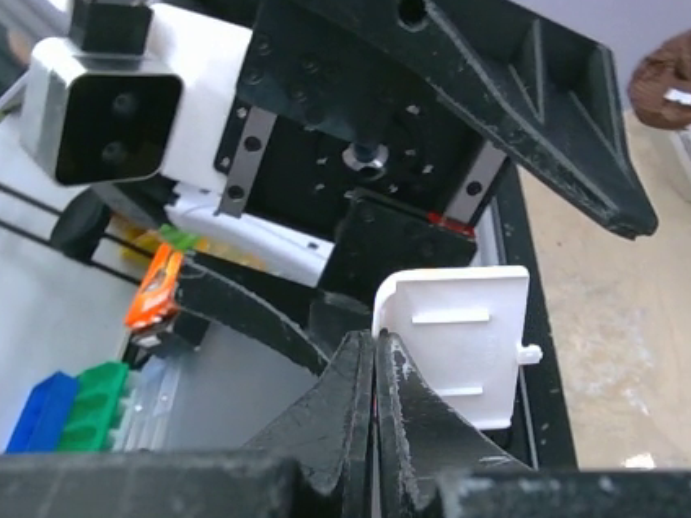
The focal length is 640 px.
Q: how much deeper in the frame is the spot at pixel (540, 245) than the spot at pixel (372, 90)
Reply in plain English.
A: The spot at pixel (540, 245) is 45 cm farther back.
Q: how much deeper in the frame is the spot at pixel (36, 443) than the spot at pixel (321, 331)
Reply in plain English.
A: The spot at pixel (36, 443) is 195 cm farther back.
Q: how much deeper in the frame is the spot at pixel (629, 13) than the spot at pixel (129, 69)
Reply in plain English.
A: The spot at pixel (629, 13) is 44 cm farther back.
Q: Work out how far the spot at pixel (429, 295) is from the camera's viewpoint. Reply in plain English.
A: Roughly 14 cm.
